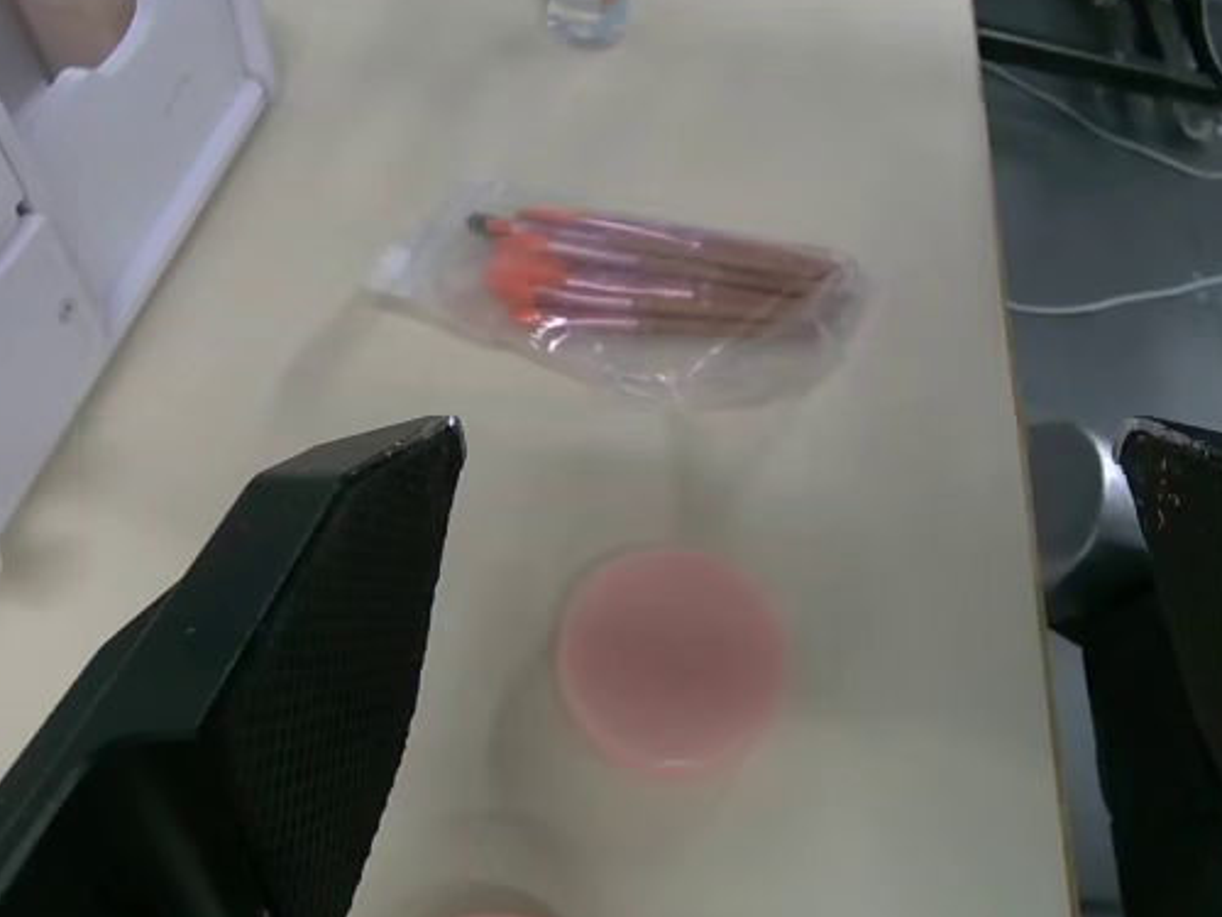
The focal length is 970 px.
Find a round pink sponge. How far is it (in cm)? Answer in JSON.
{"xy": [673, 659], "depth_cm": 22.7}
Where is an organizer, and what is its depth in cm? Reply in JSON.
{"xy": [64, 191], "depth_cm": 23.0}
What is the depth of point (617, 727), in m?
0.215
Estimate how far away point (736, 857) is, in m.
0.209
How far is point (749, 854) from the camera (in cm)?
21.0
